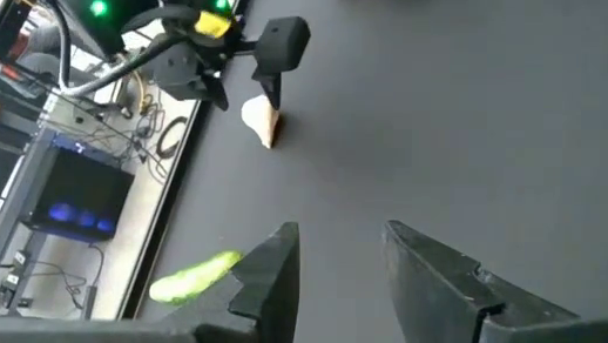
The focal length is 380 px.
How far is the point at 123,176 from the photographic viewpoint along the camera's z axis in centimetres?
252.5

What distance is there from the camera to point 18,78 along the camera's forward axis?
9.745 ft

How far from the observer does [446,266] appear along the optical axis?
0.075 m

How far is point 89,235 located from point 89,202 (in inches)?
8.13

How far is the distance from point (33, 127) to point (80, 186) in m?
0.491

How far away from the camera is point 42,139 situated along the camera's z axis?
2.317 meters

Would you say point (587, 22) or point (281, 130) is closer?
point (587, 22)

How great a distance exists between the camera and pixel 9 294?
246.0 cm

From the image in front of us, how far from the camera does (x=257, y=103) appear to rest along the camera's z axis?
19.58 inches

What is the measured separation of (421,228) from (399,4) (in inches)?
11.12

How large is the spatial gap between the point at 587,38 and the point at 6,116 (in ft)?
9.185

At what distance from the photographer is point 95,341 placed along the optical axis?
3.5cm

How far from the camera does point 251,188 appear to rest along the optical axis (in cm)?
50.1

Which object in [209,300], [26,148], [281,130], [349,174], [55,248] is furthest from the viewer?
[55,248]

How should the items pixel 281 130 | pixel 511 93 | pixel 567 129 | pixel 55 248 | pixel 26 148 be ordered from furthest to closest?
pixel 55 248
pixel 26 148
pixel 281 130
pixel 511 93
pixel 567 129

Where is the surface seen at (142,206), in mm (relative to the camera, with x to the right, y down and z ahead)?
(-1012, 217, 2372)

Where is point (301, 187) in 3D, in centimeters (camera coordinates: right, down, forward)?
(-0.4, 1.9, 45.0)

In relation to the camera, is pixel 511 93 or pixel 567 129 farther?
pixel 511 93

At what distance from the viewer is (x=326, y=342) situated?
0.357m

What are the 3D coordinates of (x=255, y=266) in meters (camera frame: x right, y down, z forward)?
(-0.010, 0.019, 0.076)

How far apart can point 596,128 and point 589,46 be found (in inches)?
3.01

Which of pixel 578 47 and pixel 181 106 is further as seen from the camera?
pixel 181 106

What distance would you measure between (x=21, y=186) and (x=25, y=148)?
26.4cm
